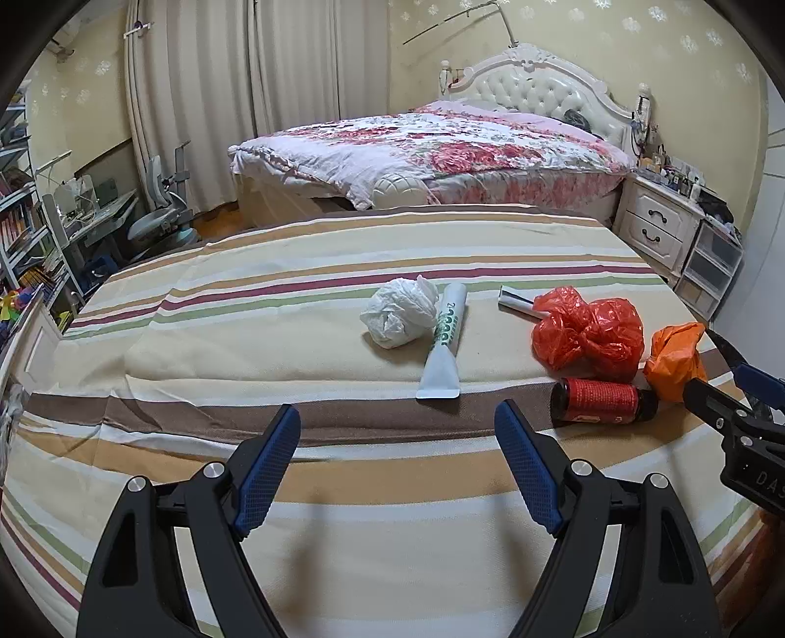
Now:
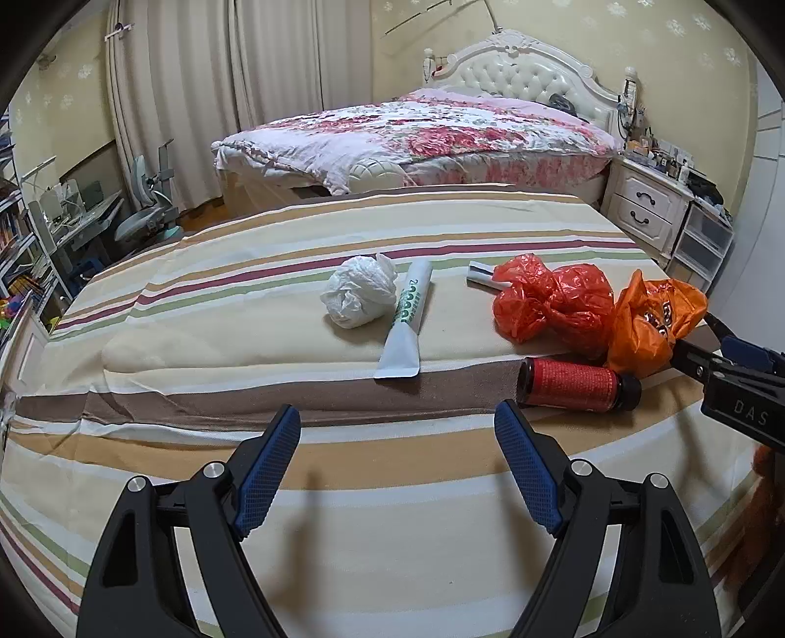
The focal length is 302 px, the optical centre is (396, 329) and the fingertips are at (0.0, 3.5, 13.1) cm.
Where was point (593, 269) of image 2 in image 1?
[626, 303]
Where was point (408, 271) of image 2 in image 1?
[444, 293]
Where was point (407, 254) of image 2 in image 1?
[440, 275]
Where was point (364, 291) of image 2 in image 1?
[407, 314]
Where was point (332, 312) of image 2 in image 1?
[373, 332]
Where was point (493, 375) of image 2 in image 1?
[527, 396]
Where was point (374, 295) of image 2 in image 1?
[416, 318]
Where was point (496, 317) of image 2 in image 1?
[535, 344]
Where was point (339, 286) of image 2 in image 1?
[382, 307]
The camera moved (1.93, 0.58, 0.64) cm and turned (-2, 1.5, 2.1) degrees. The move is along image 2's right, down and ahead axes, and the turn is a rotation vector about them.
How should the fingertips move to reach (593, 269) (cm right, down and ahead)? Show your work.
Same point in image 1: (626, 303)
Lens distortion: too large to triangulate
Depth by eye ≈ 14.8 cm
Right of the camera ≈ 11.6 cm
Down from the camera ≈ -3.6 cm
Offset = (right, down, depth) − fingertips = (11.6, -3.6, 14.8) − (0.0, 3.5, 13.1) = (11.6, -7.1, 1.7) cm
If I closed now, would that point be between the fingertips? no
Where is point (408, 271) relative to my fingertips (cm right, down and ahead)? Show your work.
Same point in image 1: (444, 293)
Lens distortion: small
Corrected for the turn = (444, 293) rotated by (2, -1.5, -2.1) degrees = (435, 281)
Shift in x = 435 − 408 = 27 px
Pixels from centre = 435 − 396 = 39 px
Depth = (focal length × move right − pixels from centre × move ahead) ÷ shift = (302 × 1.93 − 39 × 0.64) ÷ 27 = (582.86 − 24.96) ÷ 27 = 557.9 ÷ 27 = 20.7 cm
Right of the camera = (x − centre x) × depth ÷ focal length = (408 − 396) × 20.7 ÷ 302 = 0.8 cm
Down from the camera = (y − centre y) × depth ÷ focal length = (271 − 329) × 20.7 ÷ 302 = -4.0 cm
Offset = (right, down, depth) − fingertips = (0.8, -4.0, 20.7) − (0.0, 3.5, 13.1) = (0.8, -7.5, 7.6) cm
If I closed now, would that point be between the fingertips? no
